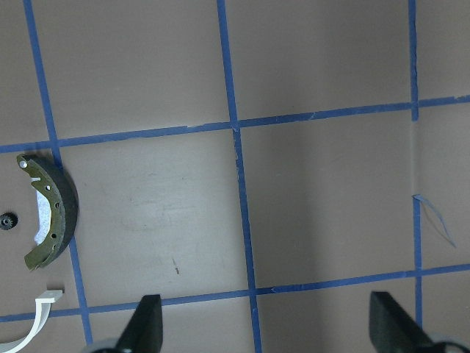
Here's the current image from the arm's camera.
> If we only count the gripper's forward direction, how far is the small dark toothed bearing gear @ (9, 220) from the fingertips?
29.1 cm.
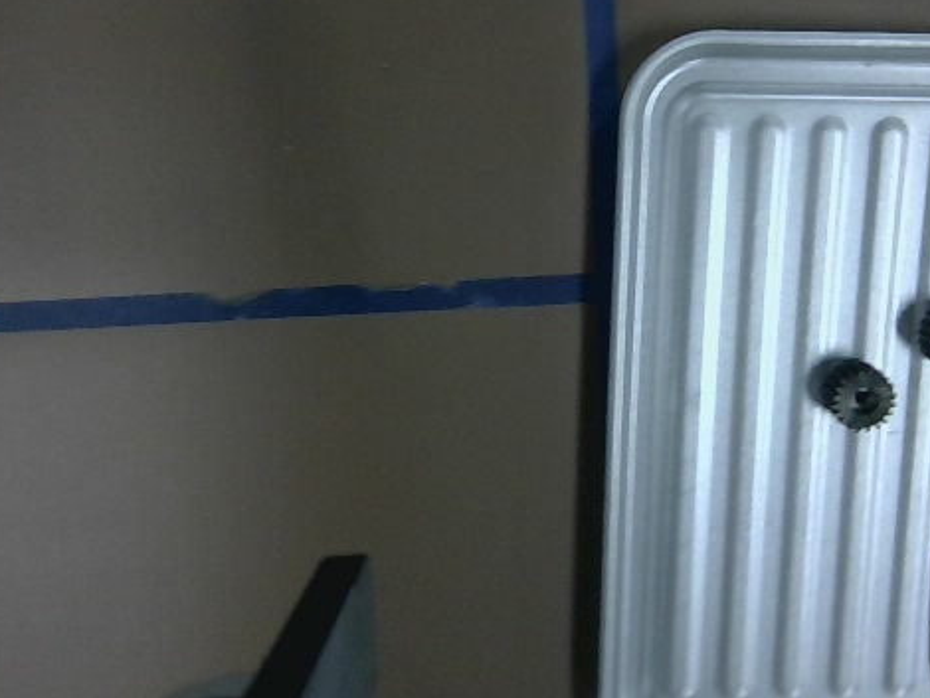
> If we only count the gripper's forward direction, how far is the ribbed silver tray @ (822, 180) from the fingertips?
14.7 cm.
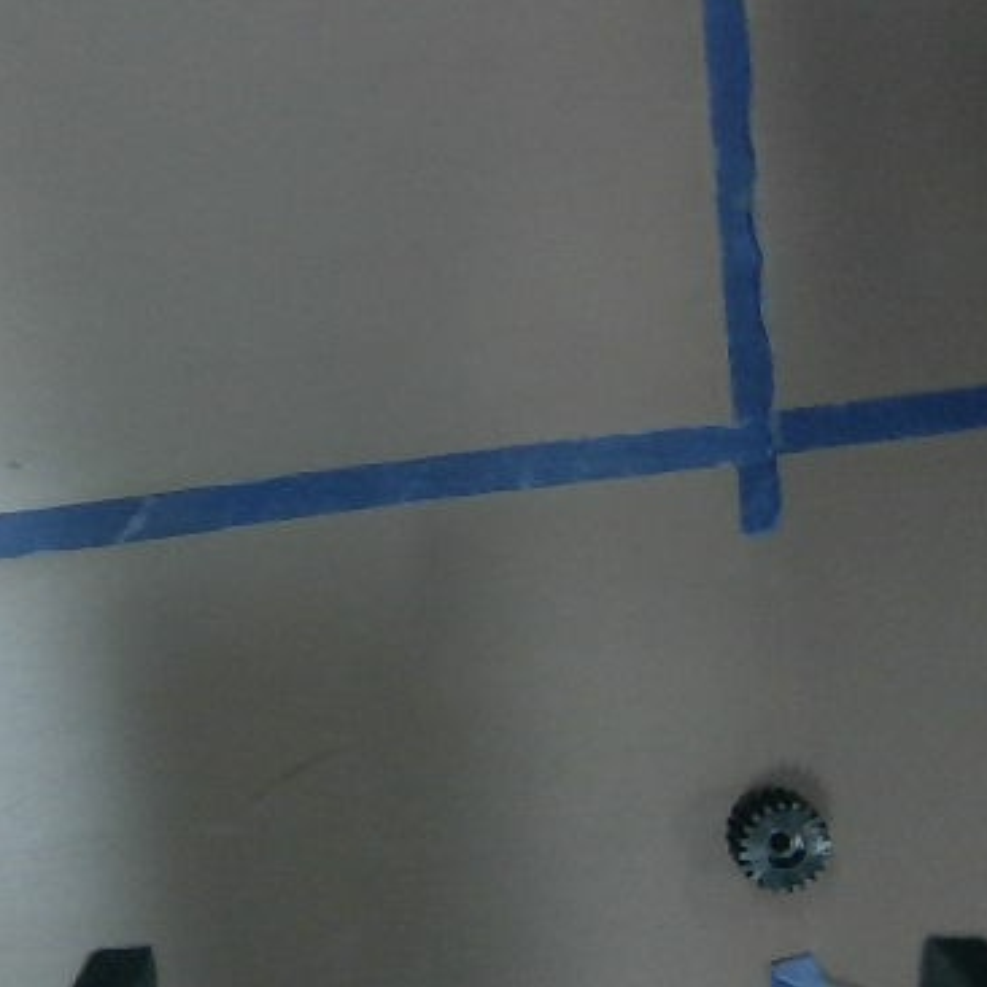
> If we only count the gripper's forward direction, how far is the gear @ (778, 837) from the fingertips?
12.7 cm.
